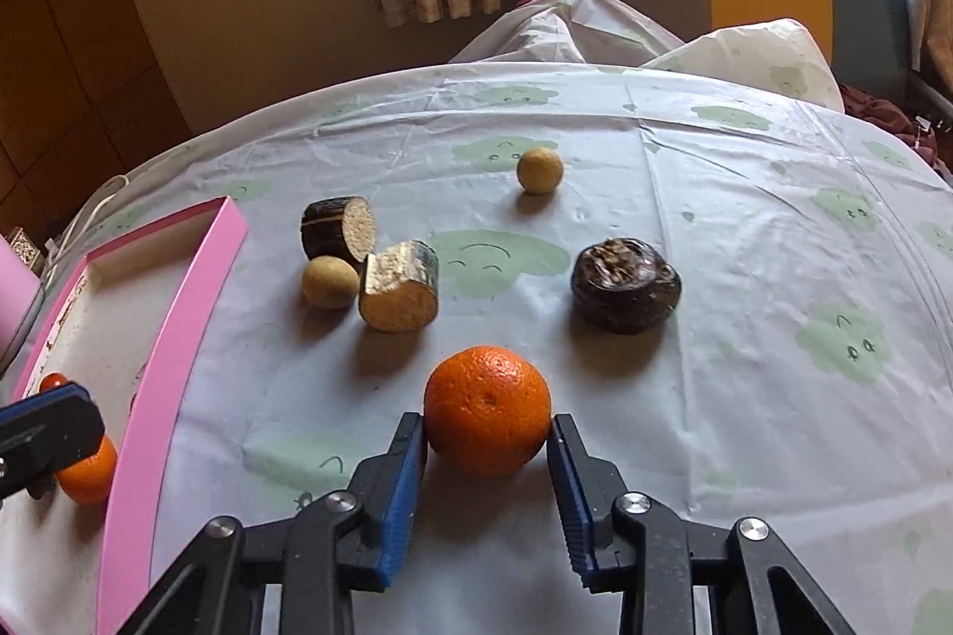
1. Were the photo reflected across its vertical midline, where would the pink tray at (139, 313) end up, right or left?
right
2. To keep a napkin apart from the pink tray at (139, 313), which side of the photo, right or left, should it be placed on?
right
